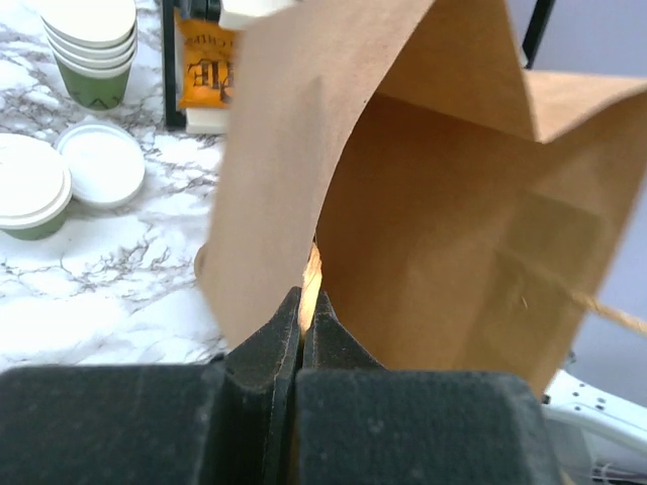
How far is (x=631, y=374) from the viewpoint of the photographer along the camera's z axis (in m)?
0.718

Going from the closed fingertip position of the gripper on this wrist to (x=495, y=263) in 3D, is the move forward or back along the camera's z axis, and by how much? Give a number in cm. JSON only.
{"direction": "forward", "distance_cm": 6.8}

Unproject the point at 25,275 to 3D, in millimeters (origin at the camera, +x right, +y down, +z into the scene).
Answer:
(-332, 31, 433)

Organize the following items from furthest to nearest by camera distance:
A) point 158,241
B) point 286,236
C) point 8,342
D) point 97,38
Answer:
point 158,241, point 8,342, point 97,38, point 286,236

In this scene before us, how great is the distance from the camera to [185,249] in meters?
0.521

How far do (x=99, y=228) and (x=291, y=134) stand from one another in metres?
0.426

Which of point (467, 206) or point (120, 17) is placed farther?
point (120, 17)

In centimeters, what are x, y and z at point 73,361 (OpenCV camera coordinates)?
(-28.0, 12.6, 43.3)

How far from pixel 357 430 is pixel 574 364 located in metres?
0.958

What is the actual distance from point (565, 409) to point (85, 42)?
2.329 feet

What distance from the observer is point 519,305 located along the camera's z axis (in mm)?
206

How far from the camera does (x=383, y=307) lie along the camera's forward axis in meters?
0.261

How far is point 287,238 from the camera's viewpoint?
0.446 feet

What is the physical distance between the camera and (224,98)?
21.23 inches

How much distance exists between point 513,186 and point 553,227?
0.100 feet

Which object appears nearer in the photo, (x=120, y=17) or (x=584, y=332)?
(x=120, y=17)

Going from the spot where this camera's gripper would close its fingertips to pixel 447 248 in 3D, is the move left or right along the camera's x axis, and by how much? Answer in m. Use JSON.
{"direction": "right", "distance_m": 0.079}

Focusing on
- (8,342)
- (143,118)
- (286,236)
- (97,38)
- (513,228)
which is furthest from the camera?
(143,118)

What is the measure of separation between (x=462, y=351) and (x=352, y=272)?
0.284 feet

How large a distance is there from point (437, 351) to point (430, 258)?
5.6cm

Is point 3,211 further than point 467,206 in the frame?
Yes

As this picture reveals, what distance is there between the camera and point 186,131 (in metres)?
0.560

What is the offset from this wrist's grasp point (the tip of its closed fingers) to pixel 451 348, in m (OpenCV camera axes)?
(0.080, 0.040, 0.082)

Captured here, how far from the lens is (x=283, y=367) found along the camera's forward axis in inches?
3.01

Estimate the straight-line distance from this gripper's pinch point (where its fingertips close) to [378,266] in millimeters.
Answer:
122

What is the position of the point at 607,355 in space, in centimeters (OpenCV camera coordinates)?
(53.9, 20.7, 75.2)

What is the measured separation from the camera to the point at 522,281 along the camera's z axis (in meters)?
0.206
